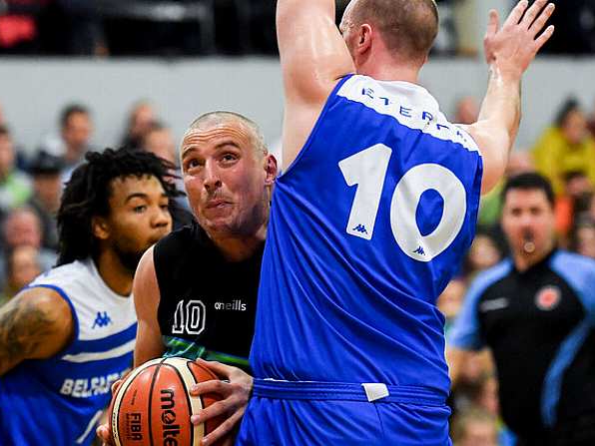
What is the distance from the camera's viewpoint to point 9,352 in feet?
27.6

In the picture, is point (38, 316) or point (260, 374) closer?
point (260, 374)

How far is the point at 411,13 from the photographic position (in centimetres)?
660

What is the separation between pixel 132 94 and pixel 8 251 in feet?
15.6

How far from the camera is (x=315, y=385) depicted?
613 centimetres

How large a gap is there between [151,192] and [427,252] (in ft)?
8.54

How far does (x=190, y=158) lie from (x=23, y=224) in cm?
756

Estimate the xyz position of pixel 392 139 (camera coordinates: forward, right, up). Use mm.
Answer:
(6309, 297, 261)

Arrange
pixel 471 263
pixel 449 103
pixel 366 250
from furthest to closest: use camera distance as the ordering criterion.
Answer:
pixel 449 103 > pixel 471 263 > pixel 366 250

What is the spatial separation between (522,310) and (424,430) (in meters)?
6.04

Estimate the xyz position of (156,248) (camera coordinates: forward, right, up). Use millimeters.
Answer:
(7268, -507, -93)

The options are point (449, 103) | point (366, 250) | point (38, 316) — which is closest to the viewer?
point (366, 250)

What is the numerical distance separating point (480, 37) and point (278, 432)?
1612 cm

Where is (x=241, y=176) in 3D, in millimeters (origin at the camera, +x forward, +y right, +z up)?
(6850, -191, 159)

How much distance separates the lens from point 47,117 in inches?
720

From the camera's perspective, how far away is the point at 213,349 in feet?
23.0

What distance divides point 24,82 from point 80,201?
9.40m

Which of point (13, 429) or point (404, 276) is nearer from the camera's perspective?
point (404, 276)

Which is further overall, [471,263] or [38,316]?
[471,263]

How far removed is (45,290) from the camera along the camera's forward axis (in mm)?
8616

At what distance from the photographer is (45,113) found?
18273 mm

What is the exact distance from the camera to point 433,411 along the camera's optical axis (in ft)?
20.8

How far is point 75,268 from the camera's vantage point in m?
8.91
